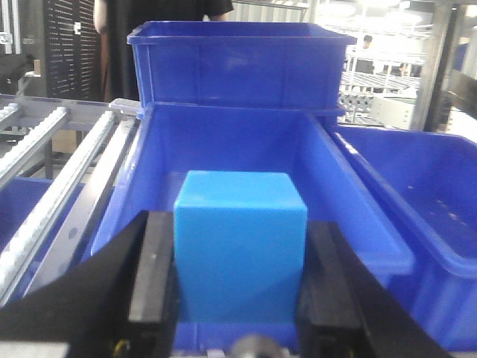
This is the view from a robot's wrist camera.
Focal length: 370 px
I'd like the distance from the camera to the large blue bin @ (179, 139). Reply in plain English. The camera is 0.783 metres from the large blue bin @ (179, 139).
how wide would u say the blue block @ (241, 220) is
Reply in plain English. 0.035 metres wide.
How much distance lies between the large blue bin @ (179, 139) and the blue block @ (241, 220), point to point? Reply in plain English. My estimate is 0.698 metres.
